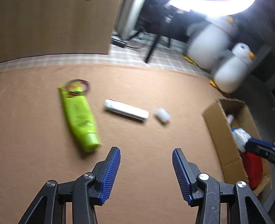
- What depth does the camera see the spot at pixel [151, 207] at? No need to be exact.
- 18 cm
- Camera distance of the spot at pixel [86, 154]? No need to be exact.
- 20 cm
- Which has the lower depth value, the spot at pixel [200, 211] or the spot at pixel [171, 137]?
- the spot at pixel [200, 211]
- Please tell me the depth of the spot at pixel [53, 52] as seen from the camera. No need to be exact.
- 29 cm
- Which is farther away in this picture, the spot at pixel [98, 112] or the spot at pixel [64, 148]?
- the spot at pixel [98, 112]
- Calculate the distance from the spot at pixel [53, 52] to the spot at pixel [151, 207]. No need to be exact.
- 43 cm
